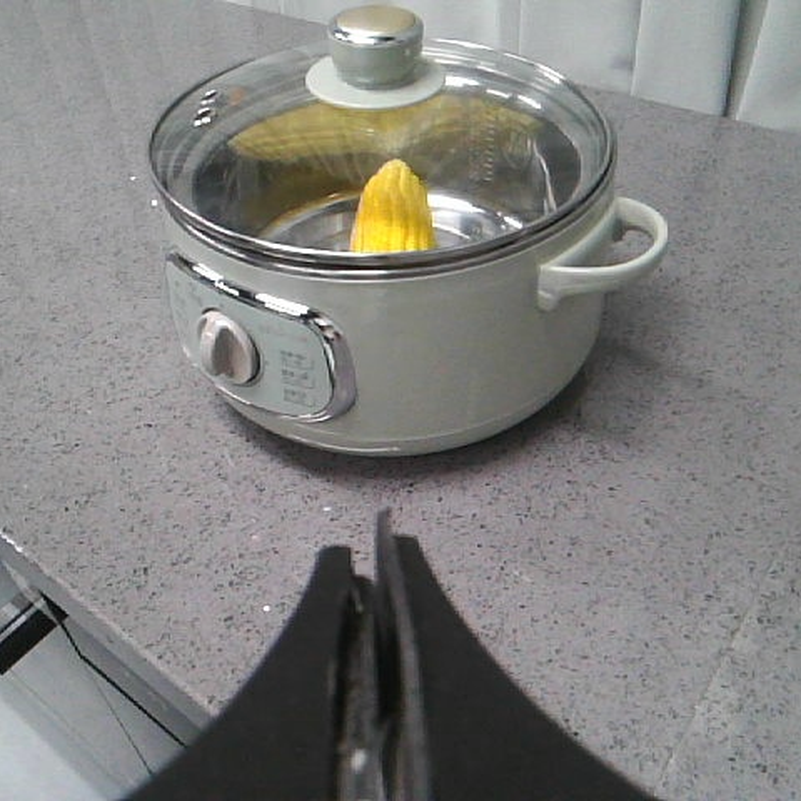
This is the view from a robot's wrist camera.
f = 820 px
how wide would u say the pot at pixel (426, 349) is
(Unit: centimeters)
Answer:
~24.6 cm.
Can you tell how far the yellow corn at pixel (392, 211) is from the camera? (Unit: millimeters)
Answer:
~468 mm.
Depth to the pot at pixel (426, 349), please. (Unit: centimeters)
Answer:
~37.4 cm.
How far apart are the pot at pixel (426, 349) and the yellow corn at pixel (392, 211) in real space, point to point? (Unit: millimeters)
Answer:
~126 mm.
